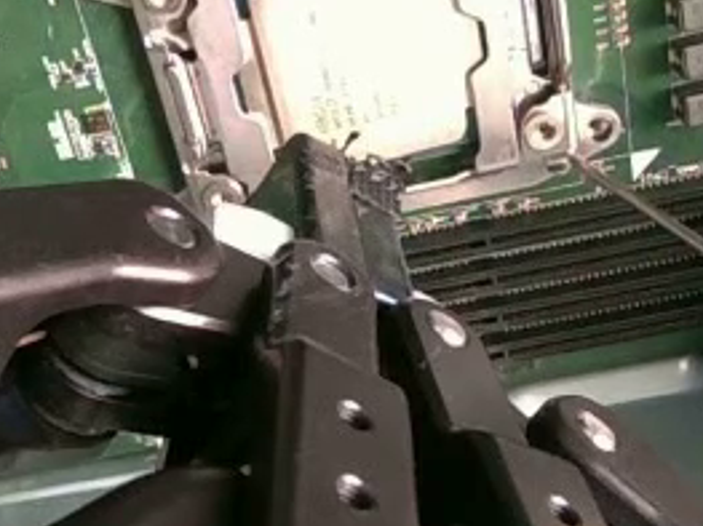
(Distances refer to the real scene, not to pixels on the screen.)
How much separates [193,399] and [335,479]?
32mm

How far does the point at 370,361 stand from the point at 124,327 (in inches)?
1.01

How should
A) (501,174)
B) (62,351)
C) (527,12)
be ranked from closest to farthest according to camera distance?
1. (62,351)
2. (527,12)
3. (501,174)

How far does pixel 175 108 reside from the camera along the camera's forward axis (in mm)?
219

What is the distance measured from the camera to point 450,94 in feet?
0.721

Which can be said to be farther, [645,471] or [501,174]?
[501,174]

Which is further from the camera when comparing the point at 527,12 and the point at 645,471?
the point at 527,12

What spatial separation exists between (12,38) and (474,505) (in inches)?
6.24

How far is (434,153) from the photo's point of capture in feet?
0.754

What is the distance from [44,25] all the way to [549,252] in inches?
4.81

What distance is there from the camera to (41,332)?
106 millimetres

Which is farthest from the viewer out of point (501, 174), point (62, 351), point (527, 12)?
point (501, 174)

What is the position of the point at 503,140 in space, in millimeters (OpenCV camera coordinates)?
(31, -26, 225)

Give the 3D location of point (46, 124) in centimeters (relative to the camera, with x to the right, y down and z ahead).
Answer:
(-6.6, -3.0, 22.5)

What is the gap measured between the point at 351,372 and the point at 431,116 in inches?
4.90

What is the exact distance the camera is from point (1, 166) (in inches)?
9.04

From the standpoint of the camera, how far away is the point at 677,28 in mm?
222

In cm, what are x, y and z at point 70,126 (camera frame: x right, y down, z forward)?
(-6.1, -3.0, 22.6)

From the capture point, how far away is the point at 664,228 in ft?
0.803

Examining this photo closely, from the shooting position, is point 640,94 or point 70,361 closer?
point 70,361

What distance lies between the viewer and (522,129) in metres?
0.226

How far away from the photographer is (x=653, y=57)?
22.6 centimetres

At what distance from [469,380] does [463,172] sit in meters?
0.118
